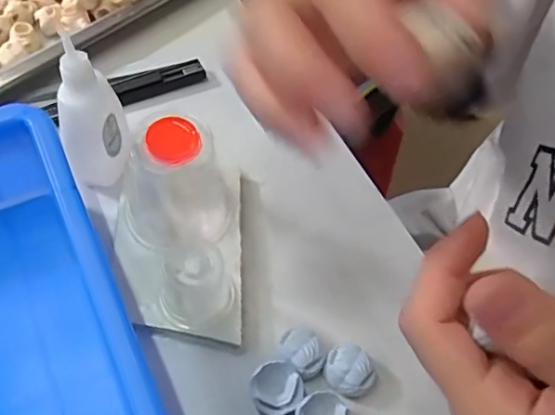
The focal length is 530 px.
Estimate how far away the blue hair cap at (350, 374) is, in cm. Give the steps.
Edge pixels: (349, 343), (350, 398)
Physical size ≈ 2.6 cm
Size in the image = √((350 - 349)² + (398 - 343)²) = 55 px
Distance = focal length · physical size / size in the image = 530 · 2.6 / 55 = 25.1 cm
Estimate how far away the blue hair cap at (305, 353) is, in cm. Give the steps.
Edge pixels: (284, 333), (321, 372)
Physical size ≈ 2.6 cm
Size in the image = √((321 - 284)² + (372 - 333)²) = 54 px
Distance = focal length · physical size / size in the image = 530 · 2.6 / 54 = 25.5 cm
